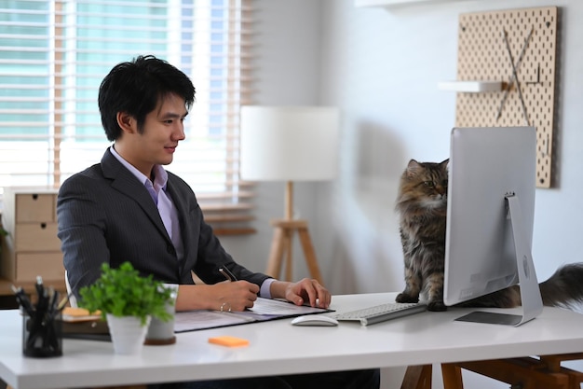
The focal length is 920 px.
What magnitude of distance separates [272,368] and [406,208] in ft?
2.59

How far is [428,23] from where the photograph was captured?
4.09 meters

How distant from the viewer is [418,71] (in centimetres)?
418

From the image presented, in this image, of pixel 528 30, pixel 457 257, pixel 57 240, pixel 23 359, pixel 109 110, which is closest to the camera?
pixel 23 359

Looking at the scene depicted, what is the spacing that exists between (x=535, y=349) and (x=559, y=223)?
126 cm

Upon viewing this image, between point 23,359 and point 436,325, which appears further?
point 436,325

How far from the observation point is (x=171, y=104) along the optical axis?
103 inches

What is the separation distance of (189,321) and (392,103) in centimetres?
238

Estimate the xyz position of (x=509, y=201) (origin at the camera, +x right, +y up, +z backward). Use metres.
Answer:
(0.57, -0.02, -2.39)

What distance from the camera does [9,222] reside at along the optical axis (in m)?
4.15

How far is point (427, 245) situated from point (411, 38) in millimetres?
1923

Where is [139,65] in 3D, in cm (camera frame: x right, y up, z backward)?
(-43, 37, -261)

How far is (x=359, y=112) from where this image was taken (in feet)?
15.4

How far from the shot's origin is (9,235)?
415 centimetres

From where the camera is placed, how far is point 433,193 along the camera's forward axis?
8.14ft

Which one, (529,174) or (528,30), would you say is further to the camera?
(528,30)

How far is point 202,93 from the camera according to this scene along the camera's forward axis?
486 cm

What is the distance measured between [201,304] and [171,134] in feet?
1.75

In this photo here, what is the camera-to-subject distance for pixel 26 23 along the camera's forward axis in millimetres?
4387

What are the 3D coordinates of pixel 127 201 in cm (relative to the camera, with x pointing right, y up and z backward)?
(-45, -2, -253)

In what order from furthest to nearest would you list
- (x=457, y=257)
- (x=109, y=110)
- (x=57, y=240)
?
1. (x=57, y=240)
2. (x=109, y=110)
3. (x=457, y=257)

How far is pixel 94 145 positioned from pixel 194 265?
1984mm

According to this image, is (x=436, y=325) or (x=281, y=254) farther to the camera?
(x=281, y=254)
